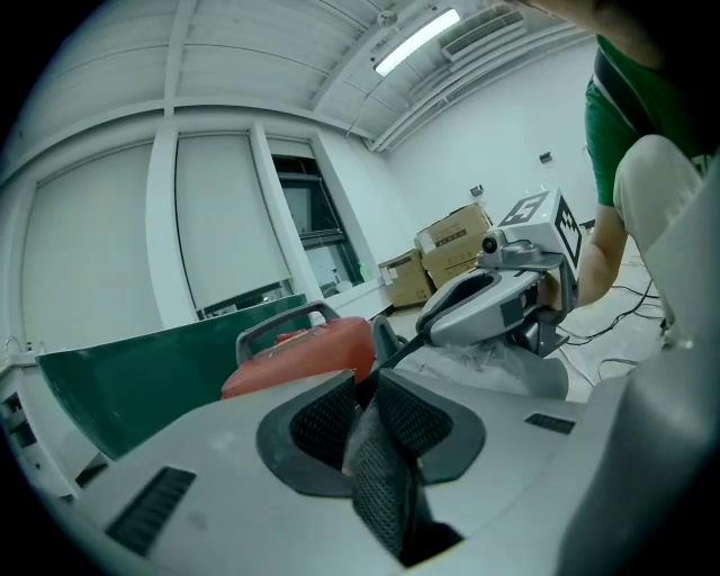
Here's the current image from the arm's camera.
Which is farther from the spot the photo was taken from, point (241, 183) or point (358, 176)? -> point (358, 176)
Which is farther from the spot the photo was taken from, point (334, 138) or point (410, 156)? -> point (410, 156)
Which is farther from the spot the photo was taken from, point (404, 291) or point (254, 302)? -> point (404, 291)
